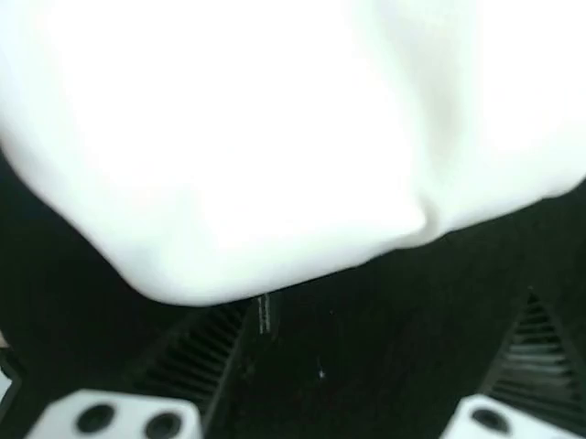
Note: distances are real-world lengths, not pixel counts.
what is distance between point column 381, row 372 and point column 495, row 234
A string stretched from point column 381, row 372 to point column 495, row 234 would measure 2.8 inches.
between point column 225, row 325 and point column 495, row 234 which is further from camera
Ranking point column 225, row 325 and point column 495, row 234 by depth, the farther comes out as point column 495, row 234.
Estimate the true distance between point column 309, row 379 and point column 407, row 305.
Point column 309, row 379 and point column 407, row 305 are 2.0 inches apart.
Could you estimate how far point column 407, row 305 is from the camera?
The depth of point column 407, row 305 is 6.3 inches.
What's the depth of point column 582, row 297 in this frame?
The camera is separated from point column 582, row 297 by 6.6 inches.
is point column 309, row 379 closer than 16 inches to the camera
Yes
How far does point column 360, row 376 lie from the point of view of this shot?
The distance from the camera to point column 360, row 376 is 6.6 inches.
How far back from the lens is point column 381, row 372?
Judging by eye, point column 381, row 372 is 6.6 inches from the camera.
